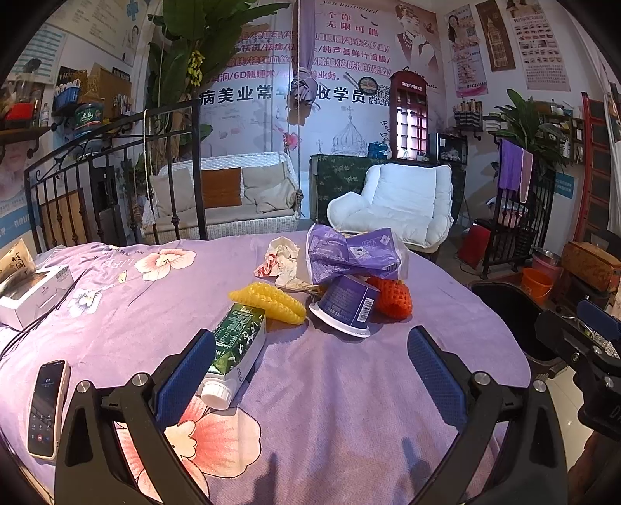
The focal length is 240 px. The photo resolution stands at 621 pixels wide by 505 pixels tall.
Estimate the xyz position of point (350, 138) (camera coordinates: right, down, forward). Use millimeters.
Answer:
(445, -1419, 2470)

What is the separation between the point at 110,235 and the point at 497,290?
1556 millimetres

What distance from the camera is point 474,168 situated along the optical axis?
224.9 centimetres

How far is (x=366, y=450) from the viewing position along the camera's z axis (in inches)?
5.72

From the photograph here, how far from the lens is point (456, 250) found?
182.8cm

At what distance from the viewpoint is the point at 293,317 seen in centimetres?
28.8

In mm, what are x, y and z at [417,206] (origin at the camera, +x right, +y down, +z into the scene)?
(831, -437, 1718)

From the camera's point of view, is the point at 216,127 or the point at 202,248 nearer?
the point at 202,248

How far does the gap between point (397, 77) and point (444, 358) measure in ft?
10.382

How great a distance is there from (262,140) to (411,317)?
2.540m

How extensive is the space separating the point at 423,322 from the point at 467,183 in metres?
2.987

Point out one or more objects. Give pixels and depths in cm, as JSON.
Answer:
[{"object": "purple-covered tabletop", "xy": [349, 408], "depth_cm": 18.7}]

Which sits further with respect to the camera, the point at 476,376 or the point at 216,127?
the point at 216,127

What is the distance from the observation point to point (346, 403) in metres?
0.193

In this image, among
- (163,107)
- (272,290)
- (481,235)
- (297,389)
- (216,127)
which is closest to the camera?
(297,389)

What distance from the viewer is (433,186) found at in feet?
5.619

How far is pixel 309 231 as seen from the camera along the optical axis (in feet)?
1.053

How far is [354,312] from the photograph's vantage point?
0.282 m
